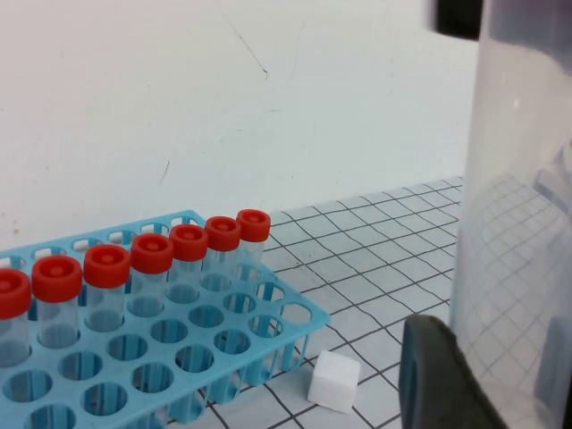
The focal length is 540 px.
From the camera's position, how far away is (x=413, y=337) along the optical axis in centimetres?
10.2

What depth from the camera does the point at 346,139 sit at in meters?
0.77

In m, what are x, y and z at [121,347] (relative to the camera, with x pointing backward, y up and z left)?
(-0.387, -0.090, 0.118)

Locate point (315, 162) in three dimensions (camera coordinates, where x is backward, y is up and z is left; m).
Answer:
(-0.749, 0.080, -0.038)

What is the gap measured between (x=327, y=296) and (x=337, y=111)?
276 mm

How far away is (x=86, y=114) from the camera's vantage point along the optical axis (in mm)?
514

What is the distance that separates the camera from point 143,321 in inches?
15.88

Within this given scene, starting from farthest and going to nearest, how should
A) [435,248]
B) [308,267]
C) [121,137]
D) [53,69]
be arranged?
1. [435,248]
2. [308,267]
3. [121,137]
4. [53,69]

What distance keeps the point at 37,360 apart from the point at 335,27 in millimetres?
497

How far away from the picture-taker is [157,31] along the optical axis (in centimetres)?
52.0

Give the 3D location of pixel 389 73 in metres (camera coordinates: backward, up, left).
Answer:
(-0.759, 0.203, -0.140)

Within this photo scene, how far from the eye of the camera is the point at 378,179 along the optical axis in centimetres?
86.1

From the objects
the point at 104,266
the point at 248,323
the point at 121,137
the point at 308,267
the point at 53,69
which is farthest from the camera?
the point at 308,267

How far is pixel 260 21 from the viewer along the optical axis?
587mm

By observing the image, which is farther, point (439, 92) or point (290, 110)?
point (439, 92)

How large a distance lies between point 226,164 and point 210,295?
0.787 feet

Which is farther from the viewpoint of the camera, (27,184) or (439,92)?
(439,92)

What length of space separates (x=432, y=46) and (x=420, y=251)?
0.30 meters

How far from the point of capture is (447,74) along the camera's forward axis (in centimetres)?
84.8

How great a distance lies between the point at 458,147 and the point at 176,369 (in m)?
0.75

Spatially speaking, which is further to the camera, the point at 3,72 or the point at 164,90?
the point at 164,90

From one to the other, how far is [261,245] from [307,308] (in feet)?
0.22

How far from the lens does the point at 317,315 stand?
1.467 ft
